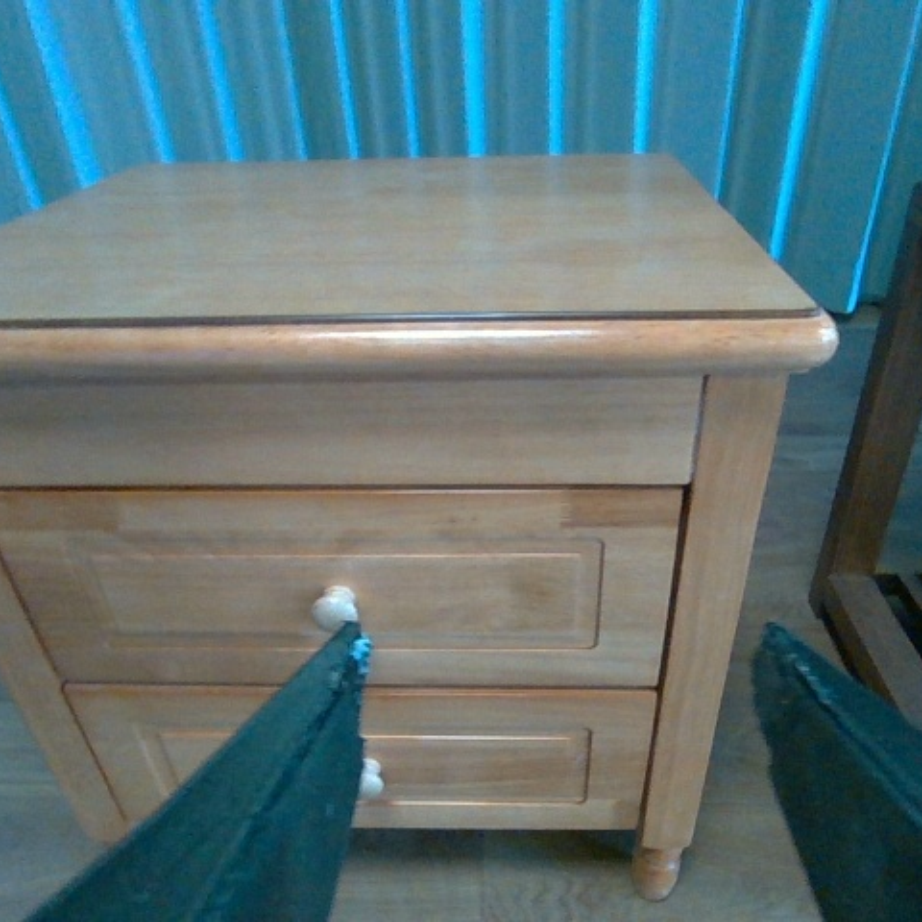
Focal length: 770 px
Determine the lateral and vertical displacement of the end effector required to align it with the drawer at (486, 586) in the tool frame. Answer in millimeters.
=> 8 millimeters to the left, 197 millimeters down
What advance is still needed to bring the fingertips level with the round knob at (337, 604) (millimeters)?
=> 244 millimeters
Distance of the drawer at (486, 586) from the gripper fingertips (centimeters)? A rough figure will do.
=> 32 centimeters
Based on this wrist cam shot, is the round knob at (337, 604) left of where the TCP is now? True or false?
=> true
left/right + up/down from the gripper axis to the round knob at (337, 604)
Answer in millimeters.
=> 88 millimeters to the left, 198 millimeters down
